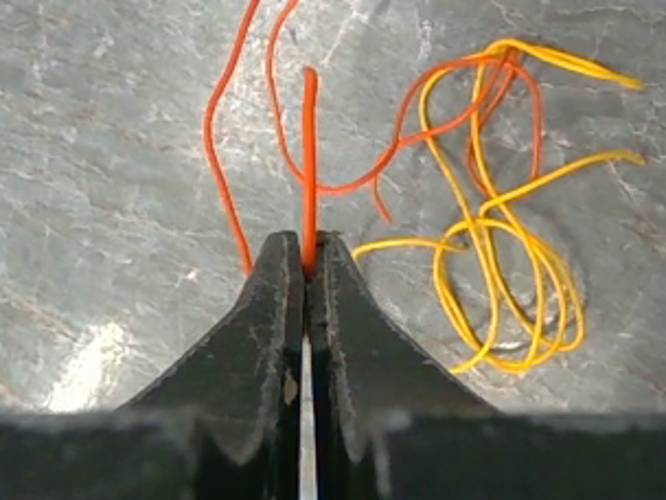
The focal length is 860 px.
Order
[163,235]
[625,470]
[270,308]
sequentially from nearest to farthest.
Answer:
[625,470], [270,308], [163,235]

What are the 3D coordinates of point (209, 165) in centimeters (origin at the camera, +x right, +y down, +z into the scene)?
(-4.6, -3.2, 32.0)

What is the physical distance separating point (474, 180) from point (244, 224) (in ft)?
0.29

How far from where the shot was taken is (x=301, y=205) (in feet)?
1.03

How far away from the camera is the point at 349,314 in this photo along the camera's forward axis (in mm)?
107

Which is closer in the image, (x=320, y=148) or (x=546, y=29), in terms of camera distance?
(x=546, y=29)

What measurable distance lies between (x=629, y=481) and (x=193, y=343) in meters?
0.07

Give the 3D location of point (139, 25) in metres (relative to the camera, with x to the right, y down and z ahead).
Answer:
(-0.072, -0.084, 0.311)

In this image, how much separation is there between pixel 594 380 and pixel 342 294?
0.21 meters

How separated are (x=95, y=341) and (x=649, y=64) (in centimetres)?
24.0

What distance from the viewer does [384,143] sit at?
11.65 inches

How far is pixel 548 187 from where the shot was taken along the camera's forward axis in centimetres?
28.3

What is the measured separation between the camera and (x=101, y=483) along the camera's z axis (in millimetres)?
39

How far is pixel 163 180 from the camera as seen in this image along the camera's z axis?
32.8cm

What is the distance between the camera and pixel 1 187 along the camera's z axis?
1.160 ft

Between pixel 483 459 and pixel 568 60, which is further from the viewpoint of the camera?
pixel 568 60

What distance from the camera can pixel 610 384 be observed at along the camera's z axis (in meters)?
0.30

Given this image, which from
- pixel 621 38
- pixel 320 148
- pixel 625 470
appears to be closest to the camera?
pixel 625 470

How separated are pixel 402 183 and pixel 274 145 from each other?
4.8 cm

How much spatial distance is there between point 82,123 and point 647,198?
21.0cm

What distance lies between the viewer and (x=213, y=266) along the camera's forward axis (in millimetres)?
332

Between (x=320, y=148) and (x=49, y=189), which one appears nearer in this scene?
(x=320, y=148)

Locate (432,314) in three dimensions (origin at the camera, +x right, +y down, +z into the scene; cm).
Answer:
(3.5, 2.2, 31.0)
